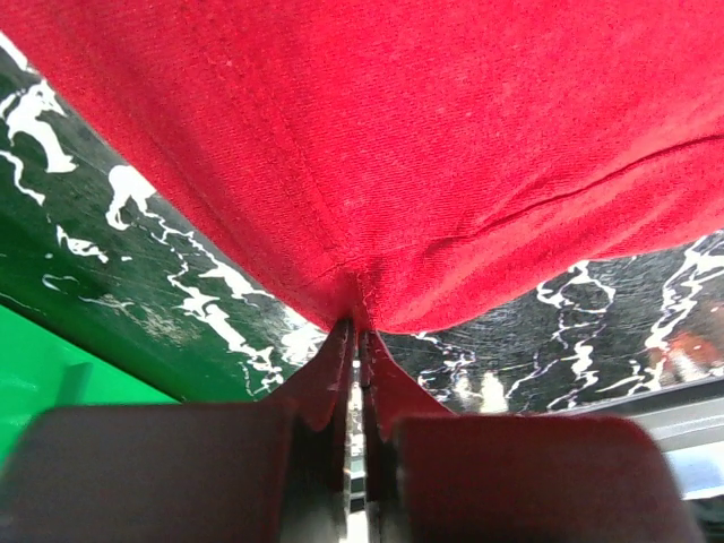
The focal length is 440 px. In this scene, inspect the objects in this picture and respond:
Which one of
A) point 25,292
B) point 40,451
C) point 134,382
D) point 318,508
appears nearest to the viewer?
point 40,451

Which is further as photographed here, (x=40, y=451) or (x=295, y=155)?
(x=295, y=155)

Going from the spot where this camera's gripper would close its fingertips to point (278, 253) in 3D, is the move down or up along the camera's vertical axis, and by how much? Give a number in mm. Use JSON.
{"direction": "up", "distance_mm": 25}

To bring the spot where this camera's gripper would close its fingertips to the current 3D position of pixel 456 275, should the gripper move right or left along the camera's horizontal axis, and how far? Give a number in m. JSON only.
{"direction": "right", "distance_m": 0.028}

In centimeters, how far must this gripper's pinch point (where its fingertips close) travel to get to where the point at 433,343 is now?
3.7

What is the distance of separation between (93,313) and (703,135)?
167 mm

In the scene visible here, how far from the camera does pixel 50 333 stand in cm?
12.7

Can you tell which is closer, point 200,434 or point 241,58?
point 200,434

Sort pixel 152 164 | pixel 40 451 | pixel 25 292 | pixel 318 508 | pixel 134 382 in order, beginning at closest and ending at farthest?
pixel 40 451 → pixel 318 508 → pixel 152 164 → pixel 25 292 → pixel 134 382

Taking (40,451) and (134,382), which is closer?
(40,451)

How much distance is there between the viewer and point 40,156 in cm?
8.8

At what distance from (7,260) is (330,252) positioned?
81mm

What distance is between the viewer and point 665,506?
30 millimetres

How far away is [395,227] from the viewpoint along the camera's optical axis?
10.9cm

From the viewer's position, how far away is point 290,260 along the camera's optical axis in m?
0.115

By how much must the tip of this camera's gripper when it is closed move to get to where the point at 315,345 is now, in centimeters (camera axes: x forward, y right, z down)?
(1.2, -1.6, 0.6)

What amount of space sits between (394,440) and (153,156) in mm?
77

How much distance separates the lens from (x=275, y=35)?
73 millimetres

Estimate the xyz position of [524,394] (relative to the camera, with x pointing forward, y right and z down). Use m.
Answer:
(0.229, 0.084, 0.062)

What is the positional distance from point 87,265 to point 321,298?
62mm

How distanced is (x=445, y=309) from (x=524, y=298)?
0.038 meters

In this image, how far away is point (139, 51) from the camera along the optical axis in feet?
0.238

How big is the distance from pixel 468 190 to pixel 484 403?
0.527 feet

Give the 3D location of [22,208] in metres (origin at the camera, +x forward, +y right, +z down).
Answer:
(0.097, -0.076, -0.015)

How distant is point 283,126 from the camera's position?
87 mm

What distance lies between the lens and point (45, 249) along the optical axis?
0.352ft

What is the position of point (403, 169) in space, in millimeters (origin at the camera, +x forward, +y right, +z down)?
(97, 9, -23)
